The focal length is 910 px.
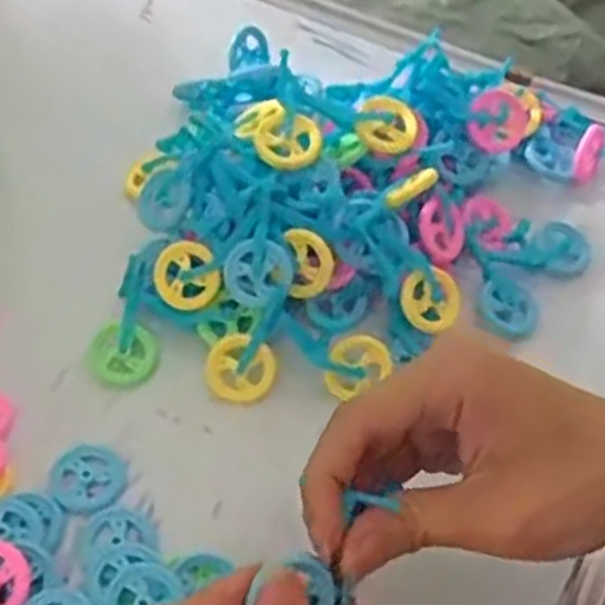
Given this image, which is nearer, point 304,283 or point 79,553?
point 79,553

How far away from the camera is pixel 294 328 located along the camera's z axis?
39.1 cm

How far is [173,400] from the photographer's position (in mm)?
394

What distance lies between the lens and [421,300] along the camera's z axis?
40.7cm

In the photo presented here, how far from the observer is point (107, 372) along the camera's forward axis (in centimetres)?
39.5

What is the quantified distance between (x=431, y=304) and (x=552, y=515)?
0.147 meters

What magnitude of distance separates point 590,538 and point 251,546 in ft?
0.421

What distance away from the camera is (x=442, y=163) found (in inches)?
17.68

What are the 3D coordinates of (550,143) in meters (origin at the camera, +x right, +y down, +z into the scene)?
(0.133, -0.085, 0.499)

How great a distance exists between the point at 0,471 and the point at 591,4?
1.061 m

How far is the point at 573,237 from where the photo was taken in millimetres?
457

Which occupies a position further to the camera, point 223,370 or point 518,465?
point 223,370

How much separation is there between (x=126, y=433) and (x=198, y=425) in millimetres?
31

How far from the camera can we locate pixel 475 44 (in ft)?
3.533

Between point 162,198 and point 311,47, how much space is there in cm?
19.5

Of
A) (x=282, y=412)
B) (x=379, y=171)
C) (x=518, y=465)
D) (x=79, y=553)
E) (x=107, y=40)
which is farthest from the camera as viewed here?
(x=107, y=40)

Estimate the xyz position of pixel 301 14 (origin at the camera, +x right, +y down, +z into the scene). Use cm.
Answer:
(-0.1, -17.4, 56.8)

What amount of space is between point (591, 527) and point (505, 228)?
0.210 metres

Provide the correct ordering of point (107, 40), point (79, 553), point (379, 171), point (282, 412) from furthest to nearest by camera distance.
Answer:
point (107, 40), point (379, 171), point (282, 412), point (79, 553)

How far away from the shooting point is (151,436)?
38.2cm

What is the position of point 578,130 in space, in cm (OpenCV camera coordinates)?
(15.1, -9.4, 50.8)

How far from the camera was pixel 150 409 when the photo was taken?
15.39 inches

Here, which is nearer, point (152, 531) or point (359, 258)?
point (152, 531)
